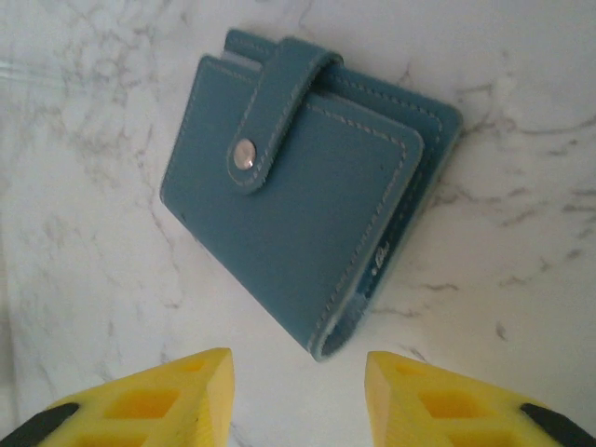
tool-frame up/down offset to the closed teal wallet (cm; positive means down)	-3.0
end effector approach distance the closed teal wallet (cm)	3.0
